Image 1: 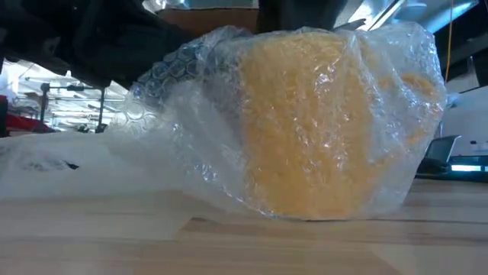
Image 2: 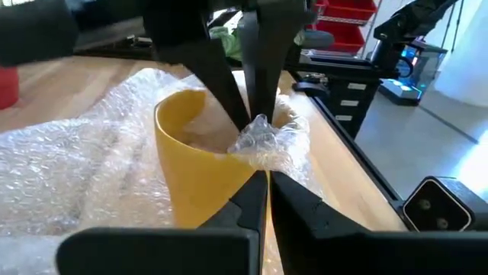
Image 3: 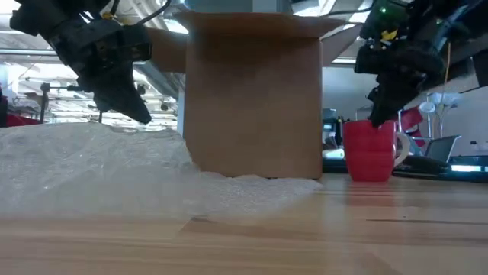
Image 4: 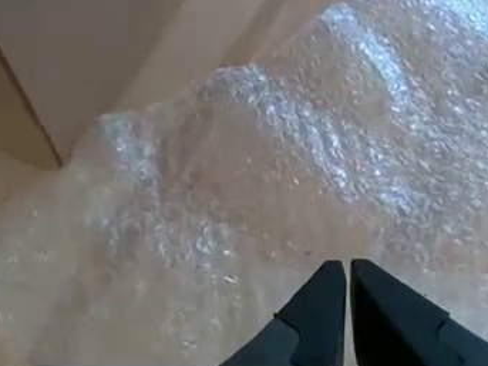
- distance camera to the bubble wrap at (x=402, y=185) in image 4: 211 millimeters
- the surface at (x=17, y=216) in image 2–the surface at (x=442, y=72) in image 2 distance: 3390 millimeters
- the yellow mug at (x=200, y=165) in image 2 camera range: 124 millimeters
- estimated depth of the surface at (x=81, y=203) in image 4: 194 millimeters
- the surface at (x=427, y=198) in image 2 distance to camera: 199 millimeters
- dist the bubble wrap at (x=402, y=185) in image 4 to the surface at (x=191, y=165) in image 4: 97 millimeters
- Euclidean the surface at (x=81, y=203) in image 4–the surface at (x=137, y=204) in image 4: 22 millimeters
